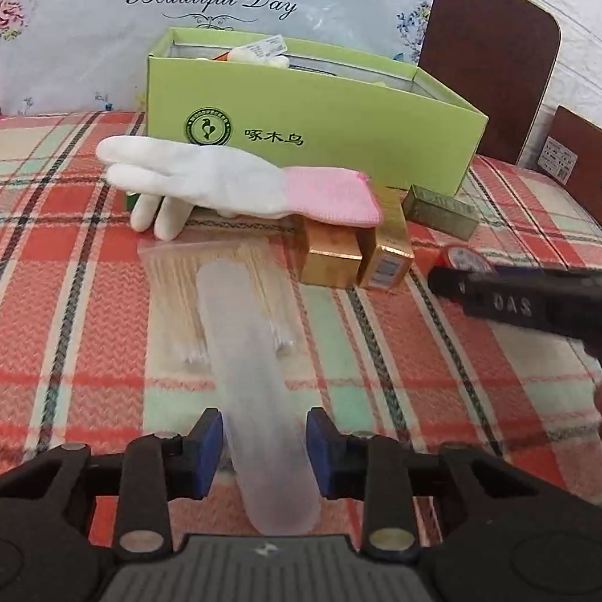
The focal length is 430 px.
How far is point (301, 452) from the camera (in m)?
0.152
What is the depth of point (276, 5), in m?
0.354
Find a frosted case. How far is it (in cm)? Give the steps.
Location: (254, 385)
Endpoints: (220, 407), (286, 390)
Apparent span = sqrt((286 - 220)^2 + (407 - 390)^2) = 68 px
Real span ≈ 2.8 cm
Depth = focal length * real span / apparent span = 430 * 2.8 / 68 = 17.7 cm
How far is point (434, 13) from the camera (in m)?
0.368
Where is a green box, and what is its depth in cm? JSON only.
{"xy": [311, 122], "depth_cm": 30.0}
